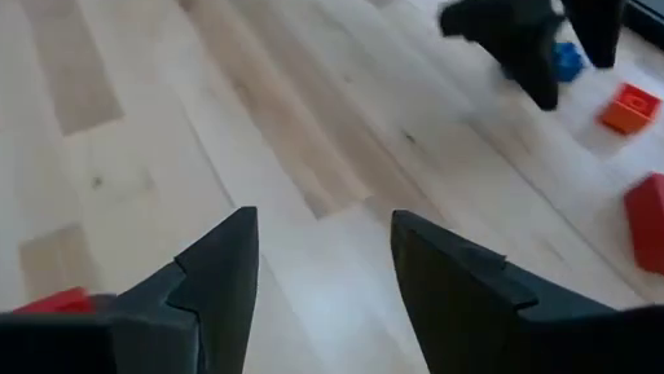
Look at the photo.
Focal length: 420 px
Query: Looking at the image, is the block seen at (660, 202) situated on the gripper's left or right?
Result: right
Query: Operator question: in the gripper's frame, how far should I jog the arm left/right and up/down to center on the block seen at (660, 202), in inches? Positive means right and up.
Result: (9.1, -2.8)
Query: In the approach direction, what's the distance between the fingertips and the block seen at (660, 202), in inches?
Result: 5.8
